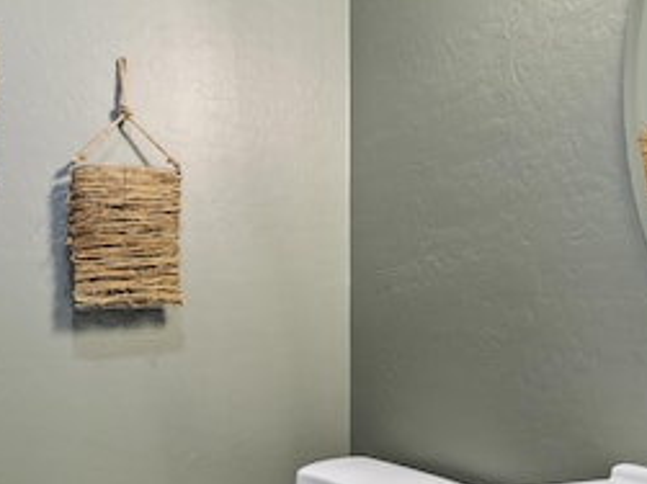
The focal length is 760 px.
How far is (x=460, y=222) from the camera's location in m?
1.56

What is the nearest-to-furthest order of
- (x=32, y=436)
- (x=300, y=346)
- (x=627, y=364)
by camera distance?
(x=627, y=364)
(x=32, y=436)
(x=300, y=346)

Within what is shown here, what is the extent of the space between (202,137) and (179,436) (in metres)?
0.67

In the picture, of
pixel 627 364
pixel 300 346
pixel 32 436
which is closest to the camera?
pixel 627 364

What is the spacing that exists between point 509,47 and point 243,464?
1.03m

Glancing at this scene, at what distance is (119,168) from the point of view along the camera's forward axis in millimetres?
1584

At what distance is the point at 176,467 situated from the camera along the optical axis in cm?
162

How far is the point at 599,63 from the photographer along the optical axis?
1.32m

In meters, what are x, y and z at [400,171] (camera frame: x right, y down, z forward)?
(0.17, -0.15, 1.75)

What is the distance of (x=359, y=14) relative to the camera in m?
1.95

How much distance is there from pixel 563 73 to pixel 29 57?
103 cm

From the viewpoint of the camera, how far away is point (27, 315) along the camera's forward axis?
1.51 m

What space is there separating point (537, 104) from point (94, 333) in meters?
0.97

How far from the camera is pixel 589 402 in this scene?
4.10 ft

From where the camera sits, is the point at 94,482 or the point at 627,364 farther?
the point at 94,482

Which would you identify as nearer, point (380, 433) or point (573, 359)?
point (573, 359)

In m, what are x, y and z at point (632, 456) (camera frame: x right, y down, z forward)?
(0.47, 0.34, 1.17)

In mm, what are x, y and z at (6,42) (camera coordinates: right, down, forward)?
(-641, -393, 1558)

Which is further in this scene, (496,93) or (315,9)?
(315,9)

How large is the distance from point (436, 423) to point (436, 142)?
58 cm

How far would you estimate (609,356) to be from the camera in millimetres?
1232

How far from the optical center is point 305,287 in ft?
6.00

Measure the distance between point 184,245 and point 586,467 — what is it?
0.94 metres
